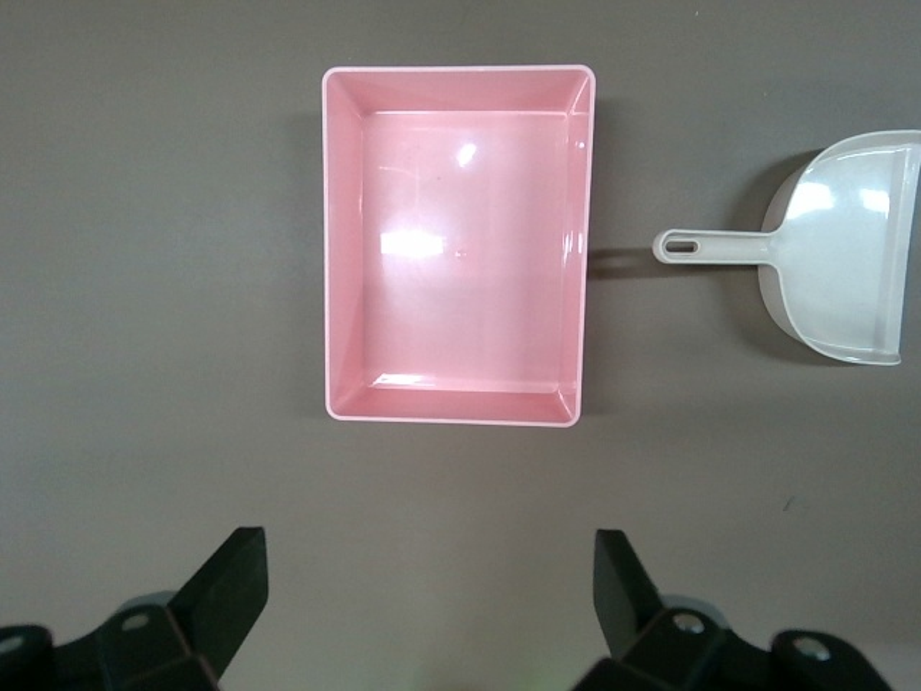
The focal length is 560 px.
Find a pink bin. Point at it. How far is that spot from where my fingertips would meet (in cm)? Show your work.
Where the fingertips would meet: pixel (430, 562), depth ≈ 16.4 cm
Pink bin: pixel (458, 166), depth ≈ 59.9 cm
Forward = object depth − fingertip depth = 59.9 − 16.4 = 43.5 cm
Right of the fingertips ≈ 0.3 cm
Down from the fingertips ≈ -26.2 cm
Straight-line distance = √(forward² + right² + down²) = √(43.5² + 0.3² + (-26.2)²) = 50.8 cm
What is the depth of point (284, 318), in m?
0.625
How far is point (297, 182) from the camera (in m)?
0.609
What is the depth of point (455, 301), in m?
0.615
